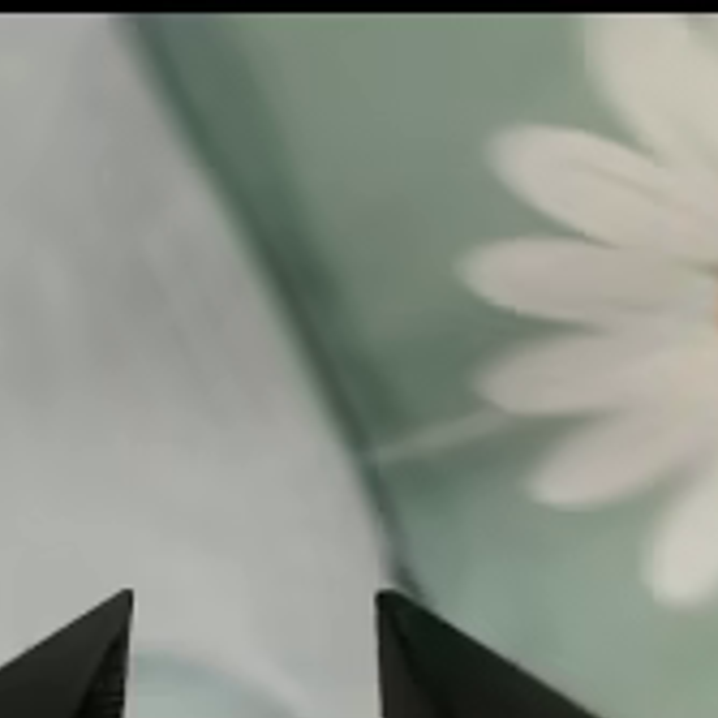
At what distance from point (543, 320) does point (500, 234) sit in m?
0.017

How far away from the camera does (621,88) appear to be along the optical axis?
0.162m

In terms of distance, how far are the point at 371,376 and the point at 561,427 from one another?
0.038 meters

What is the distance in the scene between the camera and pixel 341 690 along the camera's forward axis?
0.752 feet

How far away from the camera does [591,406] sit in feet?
0.589

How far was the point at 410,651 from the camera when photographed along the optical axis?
0.167 meters

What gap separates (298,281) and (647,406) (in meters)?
0.069

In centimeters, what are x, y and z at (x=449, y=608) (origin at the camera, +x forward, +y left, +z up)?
(20.8, -1.9, -5.3)

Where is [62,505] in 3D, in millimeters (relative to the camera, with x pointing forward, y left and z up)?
(252, 78, -38)

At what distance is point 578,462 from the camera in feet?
0.604

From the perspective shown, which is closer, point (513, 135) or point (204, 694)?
point (513, 135)

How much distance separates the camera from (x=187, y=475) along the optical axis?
22.8 centimetres

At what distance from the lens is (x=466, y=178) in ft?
0.580

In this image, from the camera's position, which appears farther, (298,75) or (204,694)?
(204,694)

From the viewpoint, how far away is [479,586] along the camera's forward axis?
20.3 cm

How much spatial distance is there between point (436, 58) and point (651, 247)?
0.156 feet

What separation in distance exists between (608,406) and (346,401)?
0.052m

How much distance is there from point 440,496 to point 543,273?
51 mm

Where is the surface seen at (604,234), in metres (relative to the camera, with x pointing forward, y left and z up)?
(0.169, -0.040, 0.020)

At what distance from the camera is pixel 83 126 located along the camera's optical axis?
0.691ft
